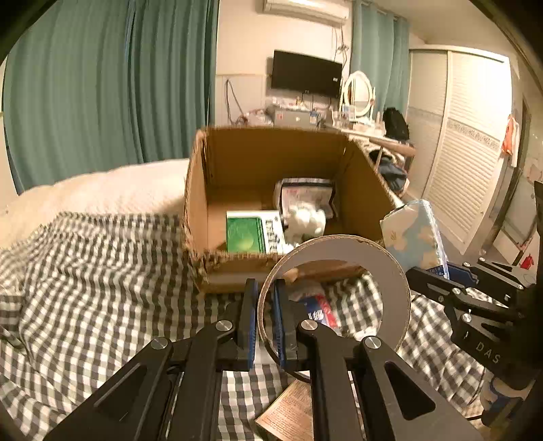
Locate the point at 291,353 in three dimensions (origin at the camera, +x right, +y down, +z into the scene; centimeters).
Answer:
(1.0, 4.5, 6.7)

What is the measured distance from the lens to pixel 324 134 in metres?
0.32

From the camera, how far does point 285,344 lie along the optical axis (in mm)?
71

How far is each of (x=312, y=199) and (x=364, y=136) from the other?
5.547ft

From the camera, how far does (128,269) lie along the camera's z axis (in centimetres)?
27.0

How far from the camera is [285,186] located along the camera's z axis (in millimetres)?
349

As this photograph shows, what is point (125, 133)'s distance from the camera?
1540mm

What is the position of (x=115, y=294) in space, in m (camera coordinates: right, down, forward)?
(-0.215, 0.090, 0.237)

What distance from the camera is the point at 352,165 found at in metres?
0.34

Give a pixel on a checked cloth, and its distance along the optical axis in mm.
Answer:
(102,271), 235 mm

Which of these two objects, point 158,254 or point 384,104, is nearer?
point 158,254

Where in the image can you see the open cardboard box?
(197, 204)

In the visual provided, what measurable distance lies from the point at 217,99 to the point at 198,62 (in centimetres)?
46.1

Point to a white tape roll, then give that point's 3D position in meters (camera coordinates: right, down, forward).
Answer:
[390, 271], at (0.079, 0.025, 0.111)

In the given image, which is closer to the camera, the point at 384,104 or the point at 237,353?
the point at 237,353

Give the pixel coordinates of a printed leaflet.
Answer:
[292, 414]

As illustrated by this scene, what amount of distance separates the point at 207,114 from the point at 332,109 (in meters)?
1.27

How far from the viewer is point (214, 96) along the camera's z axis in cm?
165.3

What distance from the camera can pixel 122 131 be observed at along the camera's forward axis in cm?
147.6

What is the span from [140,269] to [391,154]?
1728 millimetres

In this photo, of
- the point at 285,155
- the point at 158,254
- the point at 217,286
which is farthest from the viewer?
the point at 285,155
